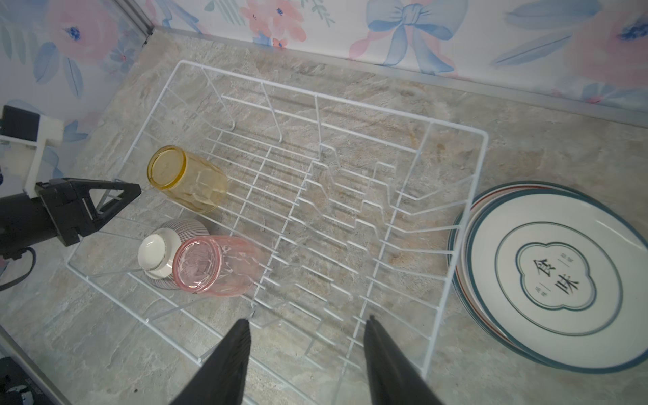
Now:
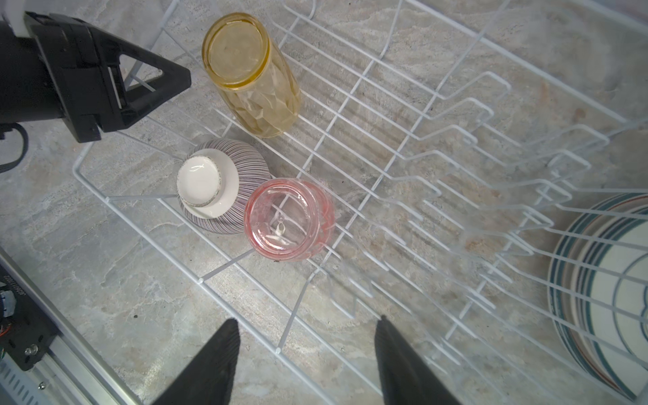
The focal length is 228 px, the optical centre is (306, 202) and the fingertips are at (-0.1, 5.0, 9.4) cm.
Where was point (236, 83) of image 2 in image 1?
[167, 185]
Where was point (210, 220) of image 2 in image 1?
[163, 279]
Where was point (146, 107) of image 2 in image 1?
[110, 214]
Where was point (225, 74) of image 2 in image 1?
[162, 181]
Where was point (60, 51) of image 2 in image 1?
[53, 199]
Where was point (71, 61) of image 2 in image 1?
[60, 202]
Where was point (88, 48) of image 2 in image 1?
[70, 192]
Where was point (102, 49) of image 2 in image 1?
[78, 190]
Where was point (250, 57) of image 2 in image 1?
[176, 168]
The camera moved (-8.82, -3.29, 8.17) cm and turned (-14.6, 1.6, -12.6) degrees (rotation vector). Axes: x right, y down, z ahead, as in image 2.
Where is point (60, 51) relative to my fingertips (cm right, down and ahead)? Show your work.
Match in image 1: (53, 199)
Lens distortion: small, but non-square pixels can throw off triangulation
Depth ≈ 13.9 cm
Right of the camera ≈ -15.1 cm
Down from the camera ≈ -8.7 cm
Offset = (right, down, depth) − fingertips = (-15.1, -8.7, 13.9) − (-0.1, 5.0, 9.4) = (-15.0, -13.7, 4.5) cm
Would closing now pinch that exact spot? no
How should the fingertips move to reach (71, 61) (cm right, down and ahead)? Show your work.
Match in image 1: (60, 202)
Lens distortion: small, but non-square pixels can throw off triangulation
Depth ≈ 14.4 cm
Right of the camera ≈ -14.9 cm
Down from the camera ≈ -8.4 cm
Offset = (right, down, depth) − fingertips = (-14.9, -8.4, 14.4) − (-0.1, 5.0, 9.4) = (-14.8, -13.4, 5.0) cm
Would closing now pinch that exact spot? no
